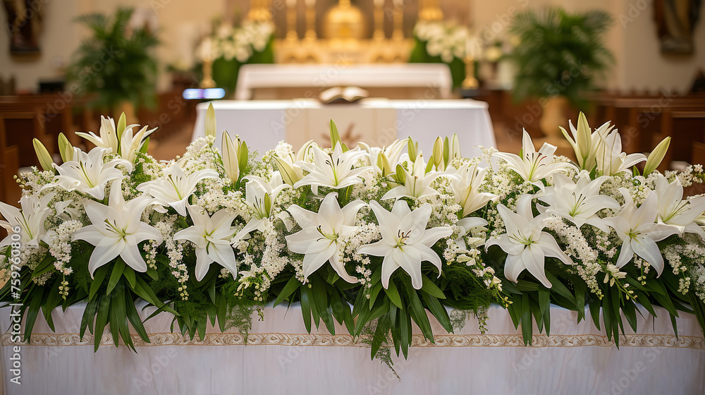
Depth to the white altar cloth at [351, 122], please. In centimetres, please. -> 483.6
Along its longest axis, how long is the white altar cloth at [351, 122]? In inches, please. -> 70.9
